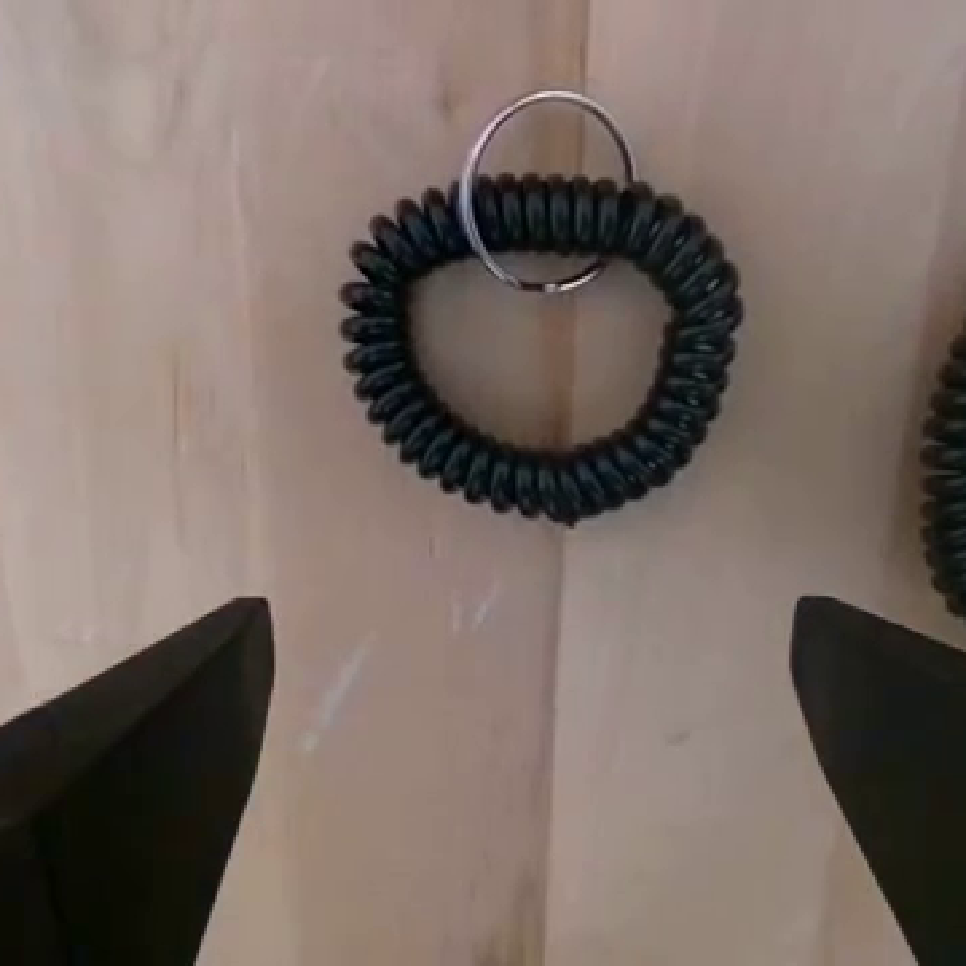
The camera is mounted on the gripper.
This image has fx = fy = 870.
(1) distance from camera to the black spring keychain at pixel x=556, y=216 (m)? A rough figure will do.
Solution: 0.11 m
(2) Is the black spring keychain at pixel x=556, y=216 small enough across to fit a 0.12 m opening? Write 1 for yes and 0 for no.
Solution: 1
